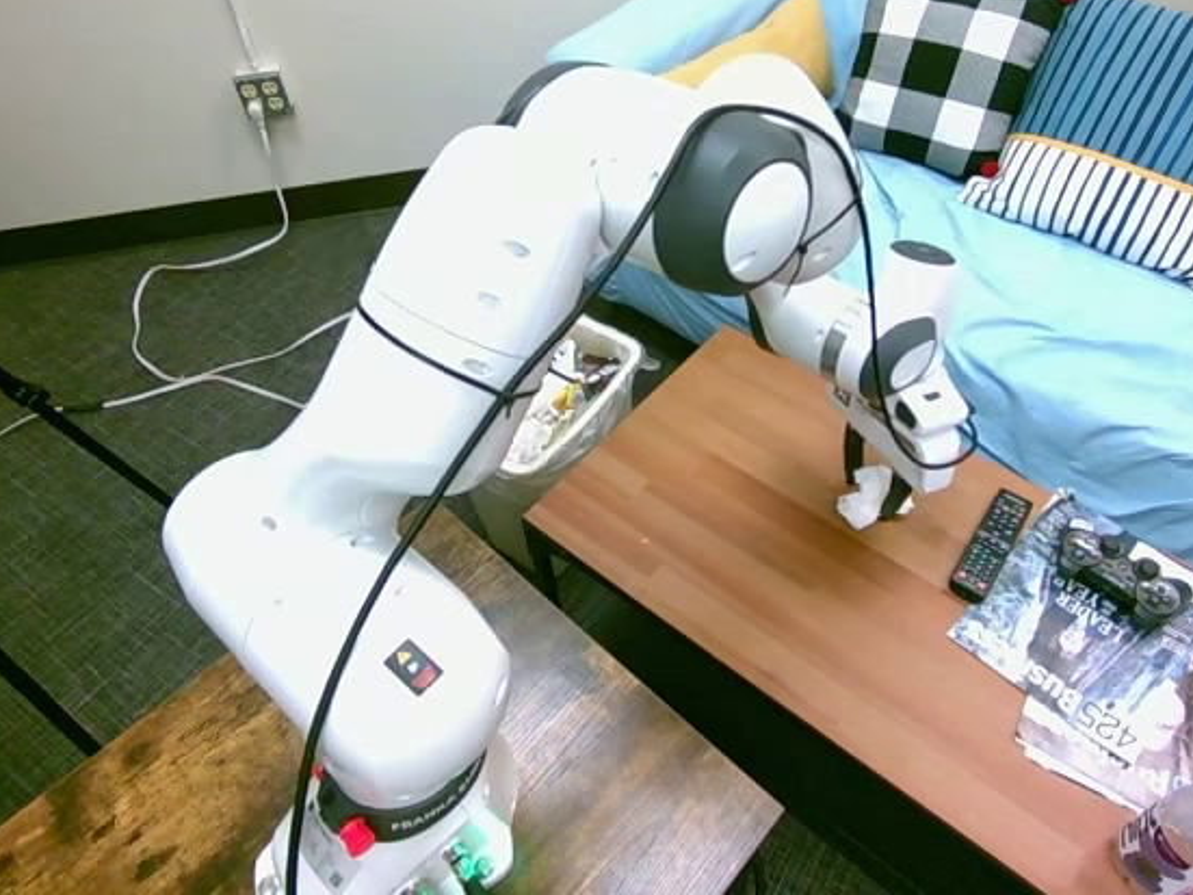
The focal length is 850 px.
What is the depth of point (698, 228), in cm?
45.1
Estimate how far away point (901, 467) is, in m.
0.946
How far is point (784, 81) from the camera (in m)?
0.548
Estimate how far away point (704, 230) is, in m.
0.450
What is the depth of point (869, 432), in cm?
99.5
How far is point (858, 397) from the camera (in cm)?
100.5
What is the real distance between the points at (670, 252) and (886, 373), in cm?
40.3
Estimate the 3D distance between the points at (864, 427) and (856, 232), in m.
0.415
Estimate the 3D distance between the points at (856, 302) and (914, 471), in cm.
21.8
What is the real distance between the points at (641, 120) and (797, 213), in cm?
10.3
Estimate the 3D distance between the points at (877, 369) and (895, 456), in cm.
18.9
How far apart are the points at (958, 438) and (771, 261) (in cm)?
51.8
